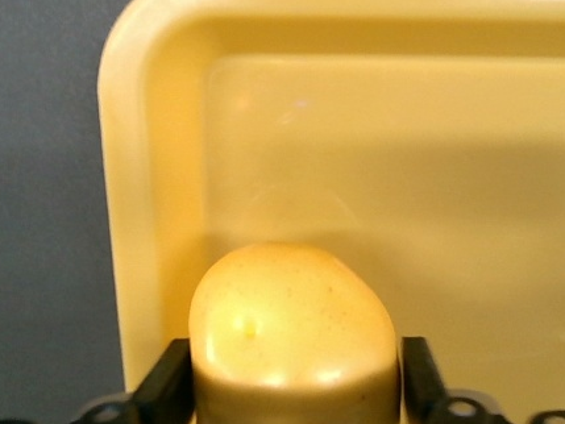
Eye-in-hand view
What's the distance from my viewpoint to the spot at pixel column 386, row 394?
~14.3 centimetres
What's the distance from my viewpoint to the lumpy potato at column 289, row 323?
~14.0 centimetres
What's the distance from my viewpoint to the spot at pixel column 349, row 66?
~17.6 centimetres
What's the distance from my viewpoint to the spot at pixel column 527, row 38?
~15.9 centimetres
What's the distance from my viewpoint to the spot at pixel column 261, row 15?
~15.2 centimetres
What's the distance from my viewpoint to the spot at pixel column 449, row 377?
~20.5 centimetres
